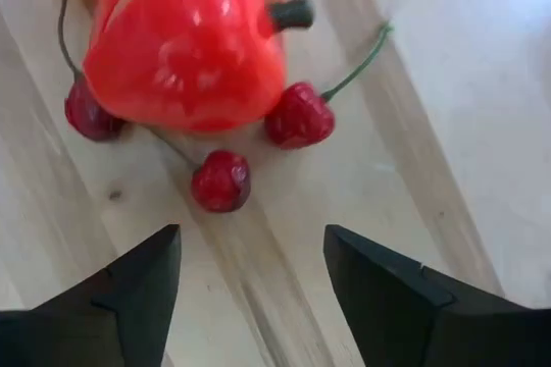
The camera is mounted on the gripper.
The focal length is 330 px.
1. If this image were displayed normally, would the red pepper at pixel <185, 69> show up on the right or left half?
Left.
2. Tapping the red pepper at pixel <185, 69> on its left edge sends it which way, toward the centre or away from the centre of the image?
Toward the centre.
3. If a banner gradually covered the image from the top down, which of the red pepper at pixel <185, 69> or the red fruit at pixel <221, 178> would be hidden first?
The red pepper.
